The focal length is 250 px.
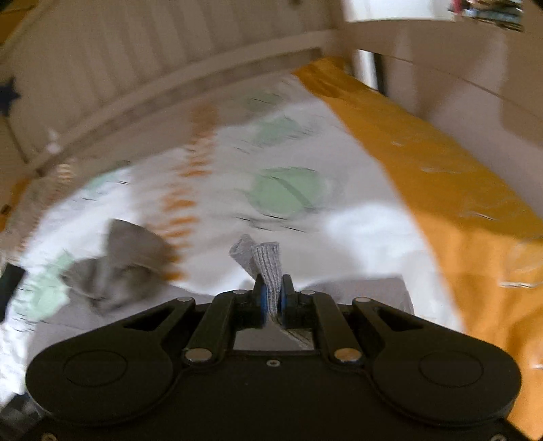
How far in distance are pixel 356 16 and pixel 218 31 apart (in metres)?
0.546

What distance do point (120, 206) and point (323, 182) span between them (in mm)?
523

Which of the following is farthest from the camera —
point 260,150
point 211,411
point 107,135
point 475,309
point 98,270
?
point 107,135

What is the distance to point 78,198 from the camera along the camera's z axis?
764 millimetres

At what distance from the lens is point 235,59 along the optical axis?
856 millimetres

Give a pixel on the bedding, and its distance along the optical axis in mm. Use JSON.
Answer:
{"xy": [458, 204], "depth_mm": 274}

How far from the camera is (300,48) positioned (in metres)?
0.831

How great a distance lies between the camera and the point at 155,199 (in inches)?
21.74

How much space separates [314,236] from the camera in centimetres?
34.8

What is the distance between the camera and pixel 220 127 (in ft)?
2.507

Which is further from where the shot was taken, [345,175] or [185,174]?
[185,174]

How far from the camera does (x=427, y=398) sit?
3.6 centimetres

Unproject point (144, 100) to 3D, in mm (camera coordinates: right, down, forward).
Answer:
(-579, -545, 928)

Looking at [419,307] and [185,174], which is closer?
[419,307]

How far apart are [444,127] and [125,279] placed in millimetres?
665

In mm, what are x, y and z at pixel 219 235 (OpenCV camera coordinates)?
(-89, 20, 400)

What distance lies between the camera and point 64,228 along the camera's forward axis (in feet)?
2.012

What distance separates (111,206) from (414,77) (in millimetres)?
853
